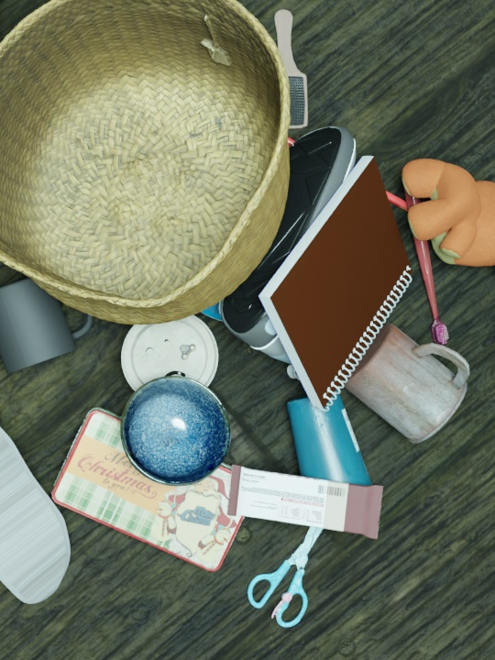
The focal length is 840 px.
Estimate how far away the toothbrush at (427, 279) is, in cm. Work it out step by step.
Edges: (412, 196), (441, 344)
Physical size across the line of sight ≈ 17.0 cm
Apparent size = sqrt((441 - 412)^2 + (344 - 196)^2) = 151 px
Depth = focal length * physical size / apparent size = 840 * 17.0 / 151 = 94.6 cm
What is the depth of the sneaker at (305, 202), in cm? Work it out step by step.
Edges: (325, 126), (253, 350)
Physical size across the line of sight ≈ 25.5 cm
Apparent size = sqrt((325 - 253)^2 + (350 - 126)^2) = 235 px
Depth = focal length * physical size / apparent size = 840 * 25.5 / 235 = 91.1 cm
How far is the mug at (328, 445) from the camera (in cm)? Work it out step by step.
Edges: (340, 395), (358, 484)
Physical size across the line of sight ≈ 10.1 cm
Apparent size = sqrt((358 - 340)^2 + (484 - 395)^2) = 91 px
Depth = focal length * physical size / apparent size = 840 * 10.1 / 91 = 93.2 cm
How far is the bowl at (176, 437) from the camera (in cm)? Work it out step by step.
Edges: (175, 375), (175, 485)
Physical size across the line of sight ≈ 11.5 cm
Apparent size = 485 - 375 = 110 px
Depth = focal length * physical size / apparent size = 840 * 11.5 / 110 = 87.8 cm
